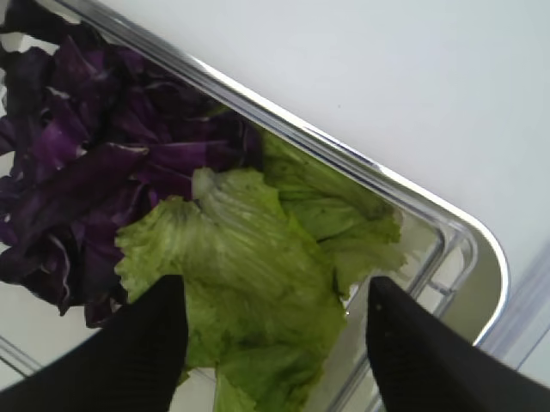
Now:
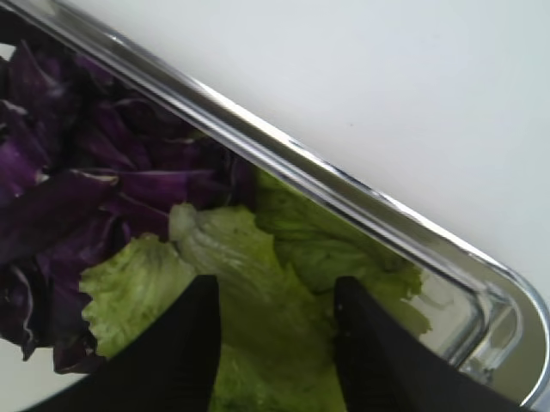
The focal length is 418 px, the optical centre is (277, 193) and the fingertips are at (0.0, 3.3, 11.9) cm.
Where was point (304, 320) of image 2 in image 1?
[305, 256]
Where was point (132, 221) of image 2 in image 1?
[159, 186]
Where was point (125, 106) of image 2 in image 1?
[154, 89]
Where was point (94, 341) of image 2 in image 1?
[124, 294]
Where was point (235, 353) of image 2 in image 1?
[245, 294]
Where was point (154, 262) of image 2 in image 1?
[179, 218]
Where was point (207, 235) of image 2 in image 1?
[224, 193]
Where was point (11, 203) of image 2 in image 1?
[53, 176]
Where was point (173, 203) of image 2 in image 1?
[194, 168]
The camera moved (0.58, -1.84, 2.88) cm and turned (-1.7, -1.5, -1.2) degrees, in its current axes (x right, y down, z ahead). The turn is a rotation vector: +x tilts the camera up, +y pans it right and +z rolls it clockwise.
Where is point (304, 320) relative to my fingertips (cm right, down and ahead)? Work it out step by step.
In image 1: (305, 256)
Lens distortion: small
With the camera's turn undone = (305, 256) rotated by (1.7, 1.5, 1.2) degrees = (315, 244)
Parallax in y = 244 − 320 = -76 px
Pixels from centre = 244 − 193 = 51 px
Depth = (focal length × move down − pixels from centre × move ahead) ÷ parallax = (418 × (-1.84) − 51 × 2.88) ÷ (-76) = (-769.12 − 146.88) ÷ (-76) = -916 ÷ (-76) = 12.1 cm
Right of the camera = (x − centre x) × depth ÷ focal length = (304 − 277) × 12.1 ÷ 418 = 0.8 cm
Down from the camera = (y − centre y) × depth ÷ focal length = (320 − 193) × 12.1 ÷ 418 = 3.7 cm
From the fingertips = (right, down, depth) − fingertips = (0.8, 3.7, 12.1) − (0.0, 3.3, 11.9) = (0.8, 0.4, 0.2) cm
Between the fingers? yes
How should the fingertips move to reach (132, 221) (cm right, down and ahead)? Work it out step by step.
In image 1: (159, 186)
Lens distortion: small
With the camera's turn undone = (159, 186) rotated by (1.7, 1.5, 1.2) degrees = (171, 171)
Parallax in y = 171 − 221 = -50 px
Pixels from centre = 171 − 193 = -22 px
Depth = (focal length × move down − pixels from centre × move ahead) ÷ parallax = (418 × (-1.84) − (-22) × 2.88) ÷ (-50) = (-769.12 − (-63.36)) ÷ (-50) = -705.76 ÷ (-50) = 14.1 cm
Right of the camera = (x − centre x) × depth ÷ focal length = (132 − 277) × 14.1 ÷ 418 = -4.9 cm
Down from the camera = (y − centre y) × depth ÷ focal length = (221 − 193) × 14.1 ÷ 418 = 0.9 cm
From the fingertips = (right, down, depth) − fingertips = (-4.9, 0.9, 14.1) − (0.0, 3.3, 11.9) = (-4.9, -2.4, 2.2) cm
Between the fingers? no
